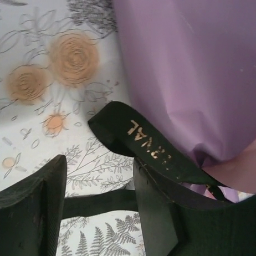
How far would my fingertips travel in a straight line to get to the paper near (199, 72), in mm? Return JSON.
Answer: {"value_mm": 93}
